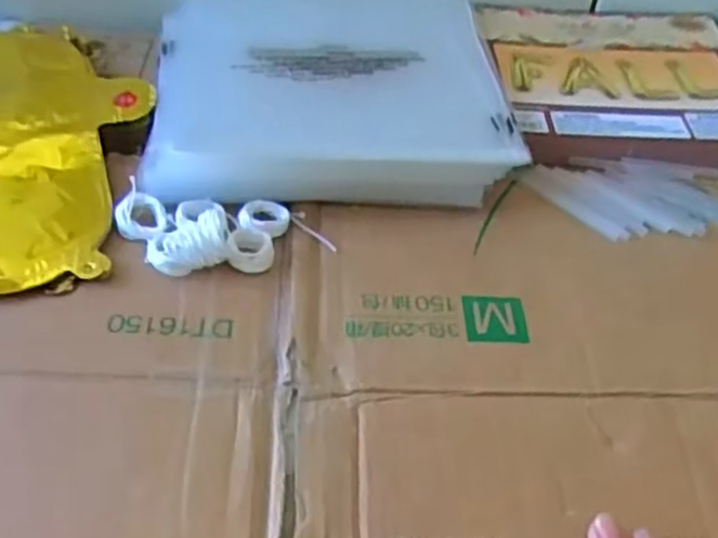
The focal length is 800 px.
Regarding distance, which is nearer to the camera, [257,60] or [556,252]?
[556,252]

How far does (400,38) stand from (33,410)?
1.203 feet

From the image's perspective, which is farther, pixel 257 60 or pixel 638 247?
pixel 257 60

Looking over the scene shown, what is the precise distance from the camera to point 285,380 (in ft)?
1.31

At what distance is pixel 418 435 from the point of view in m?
0.38

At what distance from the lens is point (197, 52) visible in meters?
0.56

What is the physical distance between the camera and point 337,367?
0.41m

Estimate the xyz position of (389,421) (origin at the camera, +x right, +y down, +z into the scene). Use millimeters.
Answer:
(15, 74, 385)

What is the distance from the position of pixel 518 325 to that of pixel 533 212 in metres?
0.09

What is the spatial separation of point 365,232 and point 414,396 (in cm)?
12.2

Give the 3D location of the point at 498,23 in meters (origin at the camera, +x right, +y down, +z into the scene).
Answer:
(0.109, -0.191, 0.632)

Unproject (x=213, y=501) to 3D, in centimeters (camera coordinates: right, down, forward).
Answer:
(-6.4, 10.4, 35.4)

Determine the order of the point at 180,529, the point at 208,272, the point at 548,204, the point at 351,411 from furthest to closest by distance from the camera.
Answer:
the point at 548,204 > the point at 208,272 > the point at 351,411 > the point at 180,529

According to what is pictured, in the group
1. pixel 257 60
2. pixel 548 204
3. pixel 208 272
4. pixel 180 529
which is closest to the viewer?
pixel 180 529

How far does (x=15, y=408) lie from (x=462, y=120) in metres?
0.31

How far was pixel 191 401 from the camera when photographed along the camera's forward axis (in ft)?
1.27

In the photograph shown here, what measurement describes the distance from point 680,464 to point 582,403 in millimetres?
53

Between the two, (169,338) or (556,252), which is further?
(556,252)

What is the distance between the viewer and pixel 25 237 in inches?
17.62

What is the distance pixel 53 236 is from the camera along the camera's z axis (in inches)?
17.74

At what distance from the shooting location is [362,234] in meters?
0.48

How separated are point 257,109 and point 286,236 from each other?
96mm

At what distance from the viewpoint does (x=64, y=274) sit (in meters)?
0.44
